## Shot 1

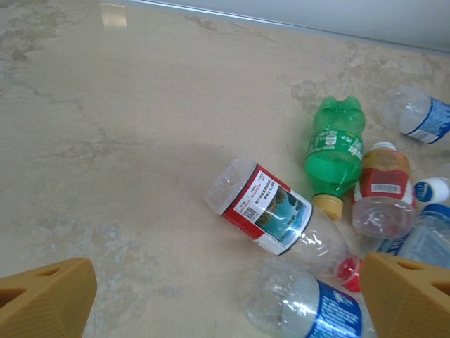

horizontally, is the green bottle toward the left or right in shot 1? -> Right
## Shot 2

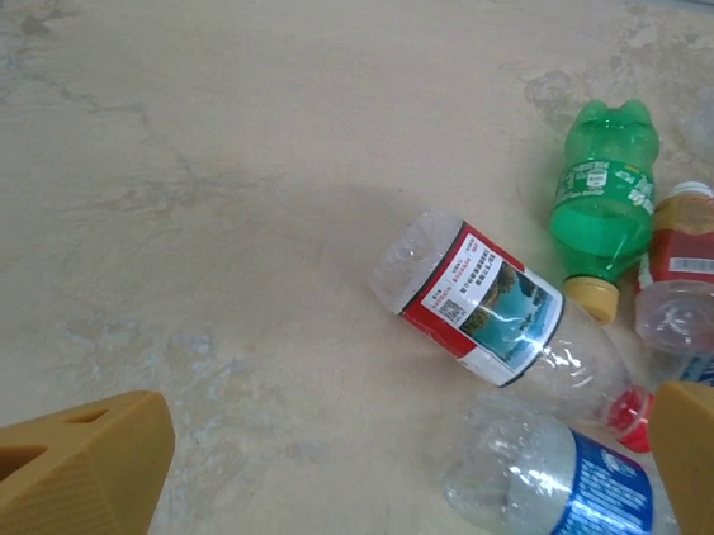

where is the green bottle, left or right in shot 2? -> Right
